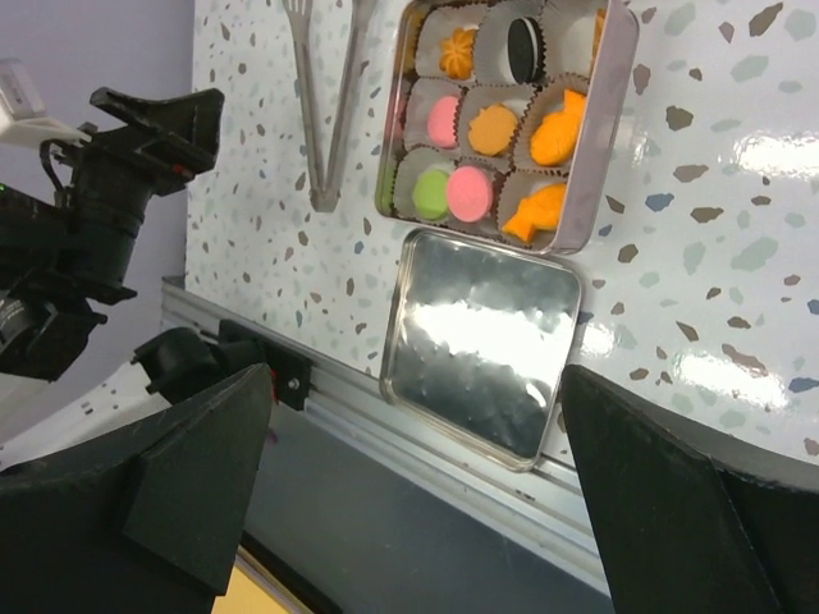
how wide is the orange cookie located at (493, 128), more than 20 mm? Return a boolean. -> true
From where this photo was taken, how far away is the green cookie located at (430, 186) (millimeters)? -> 459 mm
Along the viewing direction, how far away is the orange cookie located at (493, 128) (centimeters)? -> 40.5 cm
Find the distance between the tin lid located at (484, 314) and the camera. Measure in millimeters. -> 453 mm
